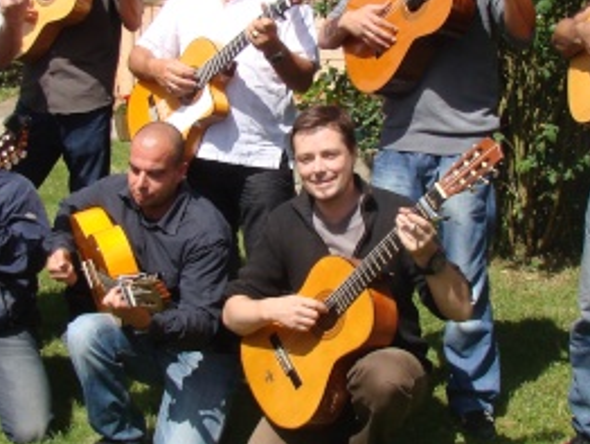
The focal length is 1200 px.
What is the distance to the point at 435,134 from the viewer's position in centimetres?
425

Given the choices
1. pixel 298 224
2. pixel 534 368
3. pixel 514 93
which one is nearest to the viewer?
pixel 298 224

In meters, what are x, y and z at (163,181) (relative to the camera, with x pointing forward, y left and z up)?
(4.24, 0.47, 0.14)

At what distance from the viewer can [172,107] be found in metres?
4.66

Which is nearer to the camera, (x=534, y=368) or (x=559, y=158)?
(x=534, y=368)

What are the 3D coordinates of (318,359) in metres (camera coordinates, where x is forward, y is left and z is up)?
(3.85, -0.08, -0.44)

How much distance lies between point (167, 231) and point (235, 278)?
13.4 inches

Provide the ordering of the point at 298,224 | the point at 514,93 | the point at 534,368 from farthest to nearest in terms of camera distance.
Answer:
the point at 514,93
the point at 534,368
the point at 298,224

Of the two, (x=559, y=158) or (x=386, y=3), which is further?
(x=559, y=158)

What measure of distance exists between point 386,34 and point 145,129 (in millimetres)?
922

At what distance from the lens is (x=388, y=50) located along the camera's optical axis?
13.9 feet

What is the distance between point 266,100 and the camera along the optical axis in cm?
460

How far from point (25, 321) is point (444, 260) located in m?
1.90

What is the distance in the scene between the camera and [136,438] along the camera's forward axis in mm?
4422

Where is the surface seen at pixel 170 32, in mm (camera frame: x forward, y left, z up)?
(4743, 495, 751)

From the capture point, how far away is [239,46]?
4504 mm

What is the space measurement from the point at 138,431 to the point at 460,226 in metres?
1.40

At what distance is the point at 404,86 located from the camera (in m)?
4.29

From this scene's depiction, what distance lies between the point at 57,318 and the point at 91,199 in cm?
156

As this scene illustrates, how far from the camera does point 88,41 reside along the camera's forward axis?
5038 mm

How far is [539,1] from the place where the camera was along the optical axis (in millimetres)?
5548

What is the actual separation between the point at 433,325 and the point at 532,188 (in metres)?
1.10
